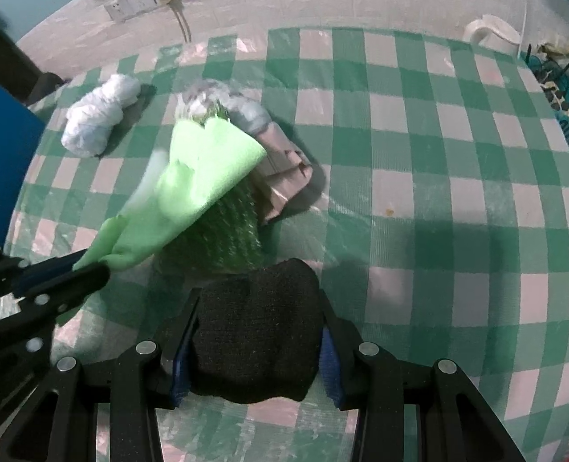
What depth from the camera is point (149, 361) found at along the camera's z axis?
0.068 m

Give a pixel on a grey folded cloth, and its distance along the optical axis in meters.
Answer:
(284, 175), 0.163 meters

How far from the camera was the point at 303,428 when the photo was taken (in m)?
0.132

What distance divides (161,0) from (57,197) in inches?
28.05

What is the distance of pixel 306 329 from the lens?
90 mm

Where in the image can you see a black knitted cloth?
(258, 335)

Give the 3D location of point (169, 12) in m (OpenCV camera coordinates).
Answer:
(-0.323, -0.655, 0.573)

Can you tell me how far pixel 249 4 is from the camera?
22.49 inches

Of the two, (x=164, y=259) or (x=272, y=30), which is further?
(x=272, y=30)

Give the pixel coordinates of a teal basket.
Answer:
(567,95)

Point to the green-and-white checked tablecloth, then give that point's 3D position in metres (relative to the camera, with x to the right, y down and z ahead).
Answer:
[424,188], at (0.100, -0.030, 0.177)

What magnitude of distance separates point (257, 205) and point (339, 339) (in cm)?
10.7

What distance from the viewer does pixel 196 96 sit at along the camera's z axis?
17.0cm

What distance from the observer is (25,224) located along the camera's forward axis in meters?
0.191

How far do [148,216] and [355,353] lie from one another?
0.130 m

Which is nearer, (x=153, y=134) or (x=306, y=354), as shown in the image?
(x=306, y=354)

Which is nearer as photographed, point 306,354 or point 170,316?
point 306,354

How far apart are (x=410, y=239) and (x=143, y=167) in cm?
21.6

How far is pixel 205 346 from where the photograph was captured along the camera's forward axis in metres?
0.083

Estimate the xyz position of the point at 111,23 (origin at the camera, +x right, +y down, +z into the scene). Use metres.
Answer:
(-0.538, -0.678, 0.561)

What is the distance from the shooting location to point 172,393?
6.2cm
